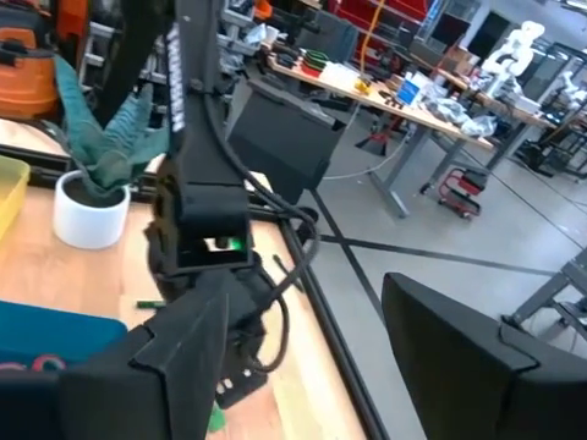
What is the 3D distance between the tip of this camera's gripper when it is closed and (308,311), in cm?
55.0

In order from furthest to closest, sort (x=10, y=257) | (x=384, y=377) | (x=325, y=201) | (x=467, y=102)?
(x=467, y=102) → (x=325, y=201) → (x=384, y=377) → (x=10, y=257)

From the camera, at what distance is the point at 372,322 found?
2074mm

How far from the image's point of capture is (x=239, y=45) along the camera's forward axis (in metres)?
2.15

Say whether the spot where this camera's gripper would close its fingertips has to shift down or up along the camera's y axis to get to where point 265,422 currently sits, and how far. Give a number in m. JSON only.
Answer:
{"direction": "down", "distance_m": 0.219}

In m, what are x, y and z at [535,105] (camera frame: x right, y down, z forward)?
(2.102, -0.999, 3.600)

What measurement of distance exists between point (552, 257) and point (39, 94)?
4.32 metres

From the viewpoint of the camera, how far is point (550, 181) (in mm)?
5453

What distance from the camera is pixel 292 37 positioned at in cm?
286.1

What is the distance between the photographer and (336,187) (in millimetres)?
3189

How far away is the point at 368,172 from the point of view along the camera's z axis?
12.127 ft

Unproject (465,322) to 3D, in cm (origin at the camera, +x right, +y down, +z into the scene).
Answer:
(3.3, 2.0, 7.8)

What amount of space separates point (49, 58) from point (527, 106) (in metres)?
3.62

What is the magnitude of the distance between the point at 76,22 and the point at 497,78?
3039 millimetres

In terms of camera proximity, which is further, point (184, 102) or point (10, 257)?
point (10, 257)

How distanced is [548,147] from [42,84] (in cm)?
573.2

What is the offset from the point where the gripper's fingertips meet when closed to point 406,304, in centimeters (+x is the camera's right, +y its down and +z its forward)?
(2.3, 0.0, -1.7)

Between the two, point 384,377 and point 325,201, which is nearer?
point 384,377

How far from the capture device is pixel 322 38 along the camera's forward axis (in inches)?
116.00

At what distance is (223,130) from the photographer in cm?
33.0

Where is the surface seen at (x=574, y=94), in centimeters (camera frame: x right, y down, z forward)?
(331.8, -148.8, 491.7)

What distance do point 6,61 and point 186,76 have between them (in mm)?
2102

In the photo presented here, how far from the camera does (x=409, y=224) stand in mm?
3184

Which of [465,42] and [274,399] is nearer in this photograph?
[274,399]

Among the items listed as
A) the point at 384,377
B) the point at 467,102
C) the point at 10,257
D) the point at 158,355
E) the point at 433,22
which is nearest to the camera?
the point at 158,355

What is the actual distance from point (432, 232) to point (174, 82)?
10.371 ft

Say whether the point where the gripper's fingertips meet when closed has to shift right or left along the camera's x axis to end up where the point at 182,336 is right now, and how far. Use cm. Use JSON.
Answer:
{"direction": "left", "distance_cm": 2.2}
